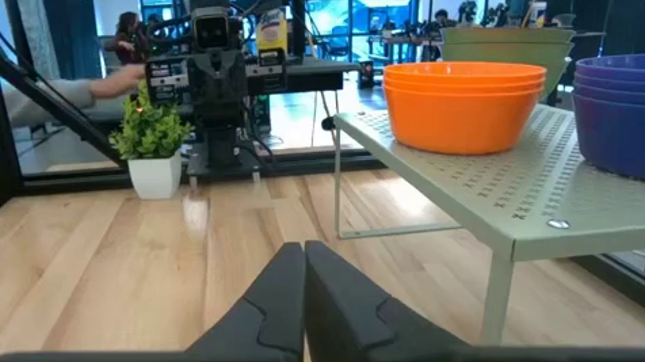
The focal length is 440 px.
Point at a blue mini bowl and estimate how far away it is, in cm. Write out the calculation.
Location: (638, 140)
Edge pixels: (632, 176), (640, 106)
Apparent size = √((640 - 632)² + (176 - 106)²) = 70 px
Actual size ≈ 4.3 cm
Distance = focal length · actual size / apparent size = 440 · 4.3 / 70 = 27.0 cm
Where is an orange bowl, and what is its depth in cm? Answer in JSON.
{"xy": [443, 122], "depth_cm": 32.0}
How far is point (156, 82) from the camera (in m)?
0.576
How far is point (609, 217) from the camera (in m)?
0.220
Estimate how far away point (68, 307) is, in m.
0.430
